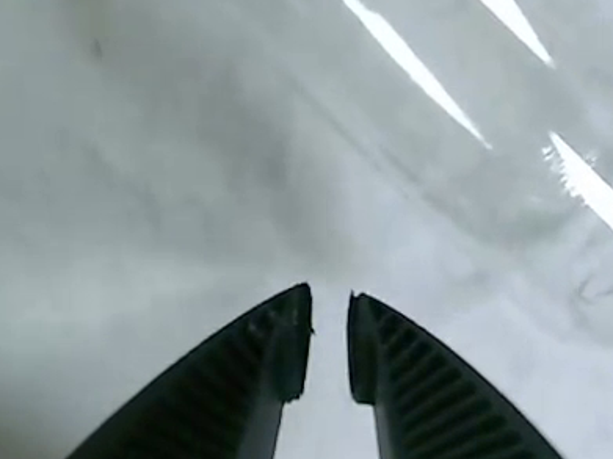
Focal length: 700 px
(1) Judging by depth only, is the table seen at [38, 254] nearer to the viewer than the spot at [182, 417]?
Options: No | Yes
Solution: No
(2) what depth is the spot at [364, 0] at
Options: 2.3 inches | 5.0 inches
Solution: 5.0 inches
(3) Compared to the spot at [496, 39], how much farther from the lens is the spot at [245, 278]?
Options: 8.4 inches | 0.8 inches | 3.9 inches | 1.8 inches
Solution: 0.8 inches
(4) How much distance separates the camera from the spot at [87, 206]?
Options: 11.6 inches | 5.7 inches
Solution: 5.7 inches
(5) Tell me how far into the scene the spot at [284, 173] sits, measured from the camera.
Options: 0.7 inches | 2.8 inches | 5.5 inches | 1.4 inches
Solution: 5.5 inches
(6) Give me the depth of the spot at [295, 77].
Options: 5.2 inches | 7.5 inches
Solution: 5.2 inches
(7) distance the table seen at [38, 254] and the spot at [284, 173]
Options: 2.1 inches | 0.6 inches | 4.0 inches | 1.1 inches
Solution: 2.1 inches
